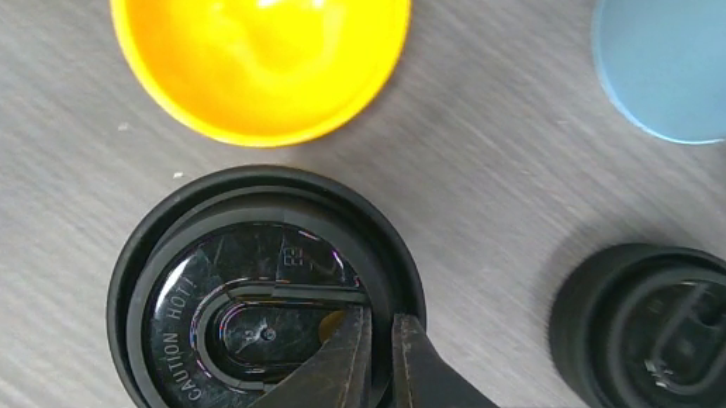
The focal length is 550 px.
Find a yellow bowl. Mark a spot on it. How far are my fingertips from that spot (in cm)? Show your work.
Where the fingertips would meet: at (380, 327), depth: about 14.9 cm
Yellow bowl: at (262, 33), depth: about 24.4 cm
Ahead = object depth - fingertip depth = 24.4 - 14.9 = 9.5 cm
Right of the fingertips: about -5.4 cm
Down from the fingertips: about -11.9 cm
Distance = sqrt(ahead^2 + right^2 + down^2) = sqrt(9.5^2 + (-5.4)^2 + (-11.9)^2) = 16.2 cm
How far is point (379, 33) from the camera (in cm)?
22.1
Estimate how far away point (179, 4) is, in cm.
22.7
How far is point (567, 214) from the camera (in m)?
0.28
